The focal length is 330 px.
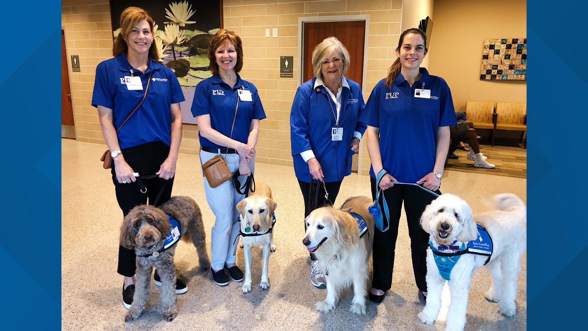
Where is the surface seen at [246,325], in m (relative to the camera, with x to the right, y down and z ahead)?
(-0.28, 0.93, 1.95)

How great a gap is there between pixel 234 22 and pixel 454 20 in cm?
543

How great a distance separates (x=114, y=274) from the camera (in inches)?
98.0

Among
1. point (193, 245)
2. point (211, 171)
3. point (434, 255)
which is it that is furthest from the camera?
point (193, 245)

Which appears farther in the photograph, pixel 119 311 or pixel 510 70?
pixel 510 70

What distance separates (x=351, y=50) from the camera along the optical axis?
5008 mm

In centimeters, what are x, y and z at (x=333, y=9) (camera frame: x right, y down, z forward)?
(59, -231, 495)

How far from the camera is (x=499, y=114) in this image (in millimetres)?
7691

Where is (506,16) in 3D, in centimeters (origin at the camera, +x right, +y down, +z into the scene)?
(478, -335, 752)

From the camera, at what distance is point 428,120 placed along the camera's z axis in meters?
1.85

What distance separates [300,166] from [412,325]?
1176 millimetres

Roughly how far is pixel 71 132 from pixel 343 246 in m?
8.26

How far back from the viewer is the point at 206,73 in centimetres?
597

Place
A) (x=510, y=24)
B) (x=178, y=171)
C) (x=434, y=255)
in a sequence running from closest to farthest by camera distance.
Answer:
1. (x=434, y=255)
2. (x=178, y=171)
3. (x=510, y=24)

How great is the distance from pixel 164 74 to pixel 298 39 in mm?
3518

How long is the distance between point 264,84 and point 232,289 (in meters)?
3.98

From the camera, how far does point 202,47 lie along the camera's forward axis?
5.84 meters

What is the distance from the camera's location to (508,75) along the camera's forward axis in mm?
7715

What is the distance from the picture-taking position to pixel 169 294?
201cm

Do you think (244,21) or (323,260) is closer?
(323,260)

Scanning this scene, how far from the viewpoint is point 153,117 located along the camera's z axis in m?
2.00

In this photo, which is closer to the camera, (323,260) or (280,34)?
(323,260)

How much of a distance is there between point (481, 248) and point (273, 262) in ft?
5.00
